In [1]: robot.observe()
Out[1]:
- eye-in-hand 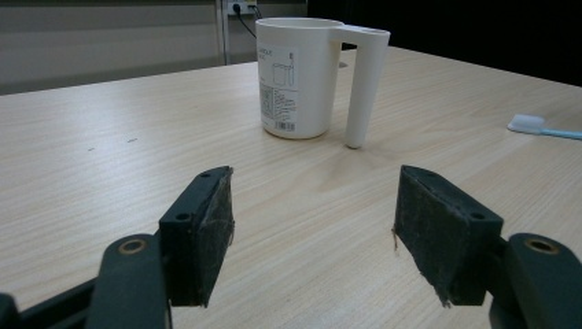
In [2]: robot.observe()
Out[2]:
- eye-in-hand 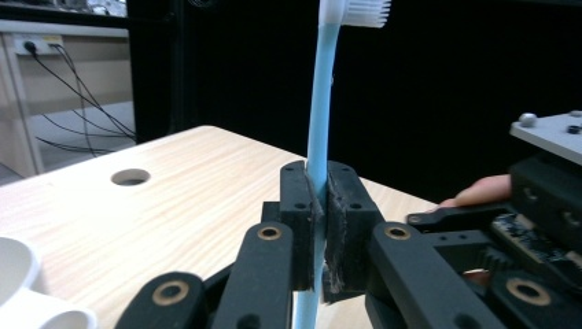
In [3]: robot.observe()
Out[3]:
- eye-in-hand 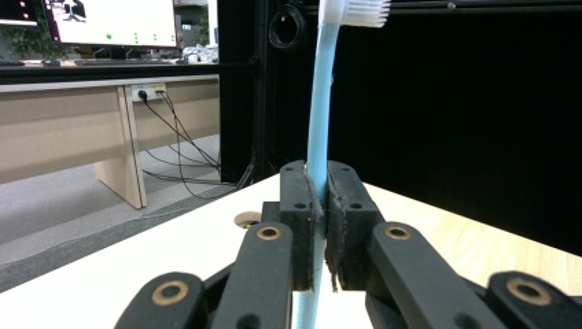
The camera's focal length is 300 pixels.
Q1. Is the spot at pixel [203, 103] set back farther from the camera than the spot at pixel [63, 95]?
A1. yep

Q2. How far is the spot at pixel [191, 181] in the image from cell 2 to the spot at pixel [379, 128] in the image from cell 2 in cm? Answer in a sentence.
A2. The Euclidean distance from the spot at pixel [191, 181] in the image from cell 2 to the spot at pixel [379, 128] in the image from cell 2 measures 81.0 centimetres.

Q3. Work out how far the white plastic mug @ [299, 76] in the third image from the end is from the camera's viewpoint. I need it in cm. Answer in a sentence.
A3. The distance between the lens and the white plastic mug @ [299, 76] in the third image from the end is 24.1 centimetres.

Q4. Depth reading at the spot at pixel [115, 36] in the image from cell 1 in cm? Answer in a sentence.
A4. The scene depth at the spot at pixel [115, 36] in the image from cell 1 is 127.2 centimetres.

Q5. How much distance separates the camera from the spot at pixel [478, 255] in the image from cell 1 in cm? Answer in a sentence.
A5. The range from the camera to the spot at pixel [478, 255] in the image from cell 1 is 6.9 centimetres.

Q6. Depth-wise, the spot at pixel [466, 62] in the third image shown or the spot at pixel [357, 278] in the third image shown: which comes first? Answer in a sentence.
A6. Out of the spot at pixel [466, 62] in the third image shown and the spot at pixel [357, 278] in the third image shown, closest to the camera is the spot at pixel [357, 278] in the third image shown.

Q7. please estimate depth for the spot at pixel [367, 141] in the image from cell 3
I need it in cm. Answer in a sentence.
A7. The spot at pixel [367, 141] in the image from cell 3 sits 120.6 centimetres from the camera.

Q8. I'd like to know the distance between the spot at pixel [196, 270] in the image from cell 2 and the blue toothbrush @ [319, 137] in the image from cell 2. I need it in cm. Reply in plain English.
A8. Straight-line distance, the spot at pixel [196, 270] in the image from cell 2 to the blue toothbrush @ [319, 137] in the image from cell 2: 24.2 centimetres.

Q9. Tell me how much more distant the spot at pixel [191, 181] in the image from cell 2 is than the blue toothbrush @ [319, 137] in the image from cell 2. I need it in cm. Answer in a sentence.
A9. Measured from the camera, the spot at pixel [191, 181] in the image from cell 2 sits behind the blue toothbrush @ [319, 137] in the image from cell 2 by 33.4 centimetres.

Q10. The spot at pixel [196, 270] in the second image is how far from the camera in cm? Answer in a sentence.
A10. The range from the camera to the spot at pixel [196, 270] in the second image is 28.5 centimetres.

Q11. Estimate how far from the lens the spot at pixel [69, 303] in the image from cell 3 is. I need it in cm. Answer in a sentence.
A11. Seen from the camera, the spot at pixel [69, 303] in the image from cell 3 lies at a depth of 30.0 centimetres.

